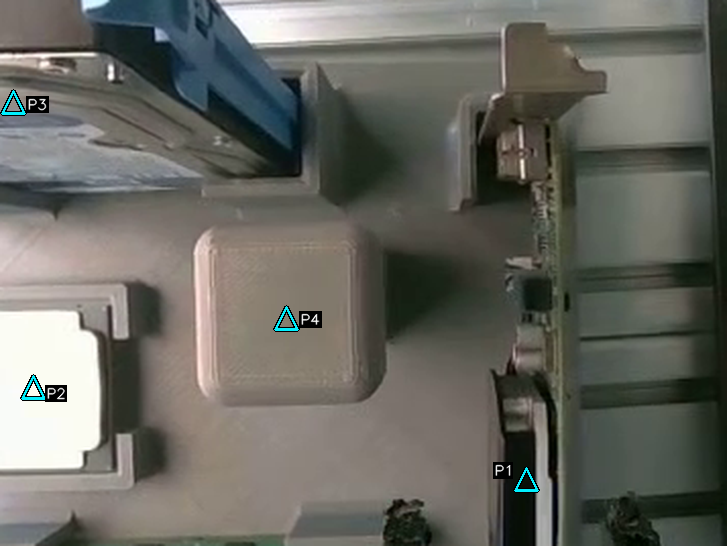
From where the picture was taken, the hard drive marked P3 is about 13.5 cm away.
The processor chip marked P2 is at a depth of 24.7 cm.
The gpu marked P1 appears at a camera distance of 19.3 cm.
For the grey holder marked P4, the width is 3.0 cm.
